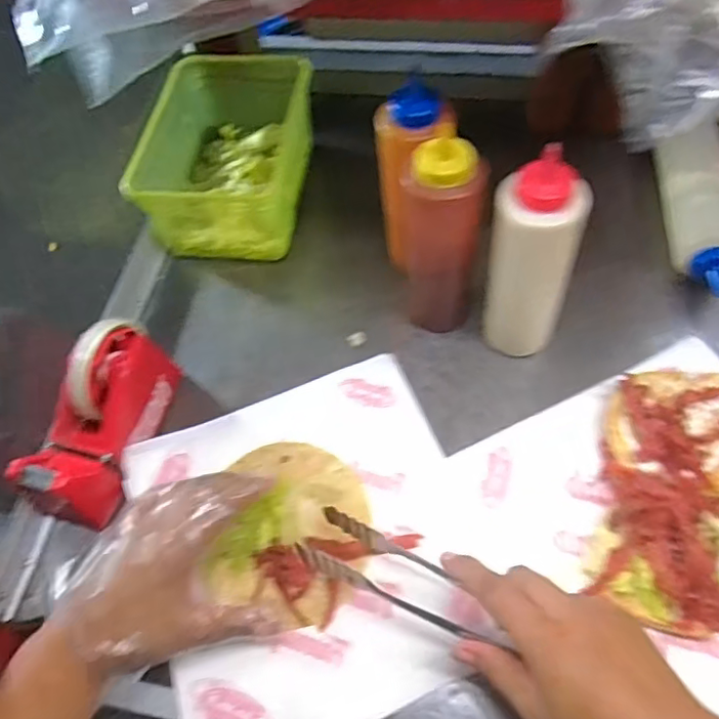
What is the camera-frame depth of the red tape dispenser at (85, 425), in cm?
51.2
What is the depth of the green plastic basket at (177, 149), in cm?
66.9
